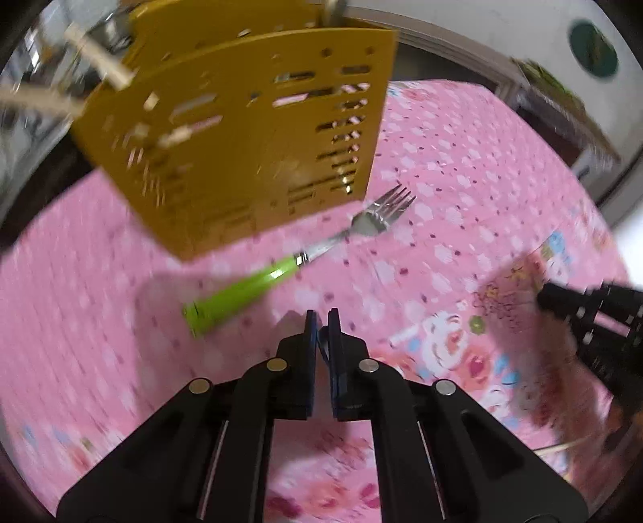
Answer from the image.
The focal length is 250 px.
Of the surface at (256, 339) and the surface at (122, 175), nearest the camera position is the surface at (122, 175).
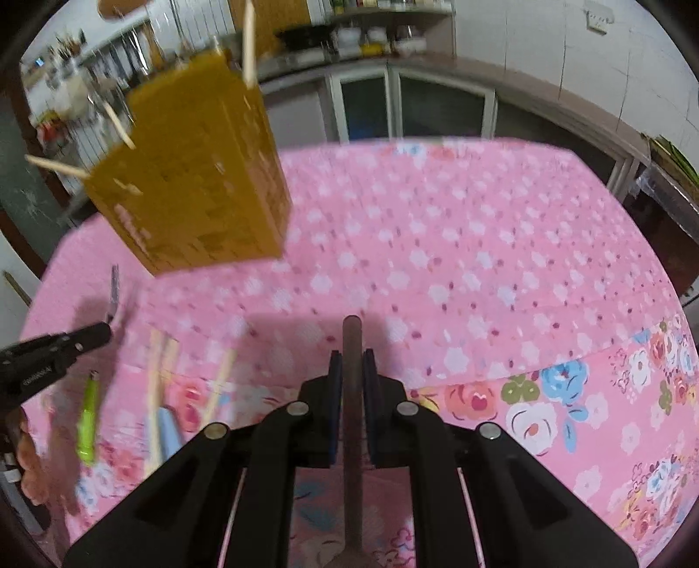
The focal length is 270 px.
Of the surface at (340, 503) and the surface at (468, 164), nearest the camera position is the surface at (340, 503).
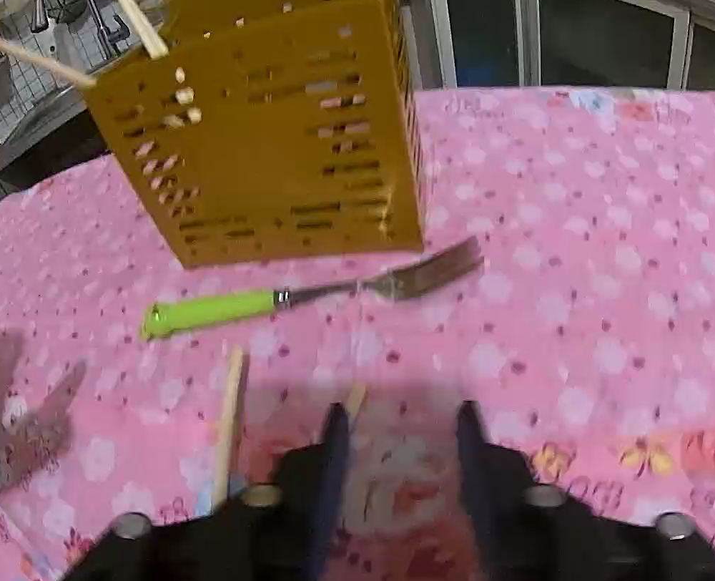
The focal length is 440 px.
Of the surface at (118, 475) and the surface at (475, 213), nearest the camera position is the surface at (118, 475).
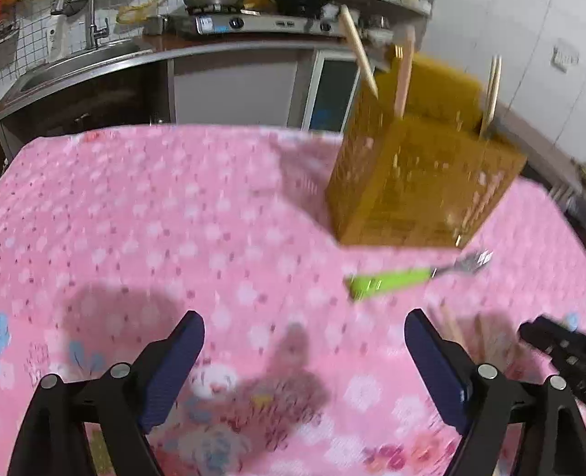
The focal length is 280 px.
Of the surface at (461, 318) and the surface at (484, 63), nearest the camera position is the surface at (461, 318).
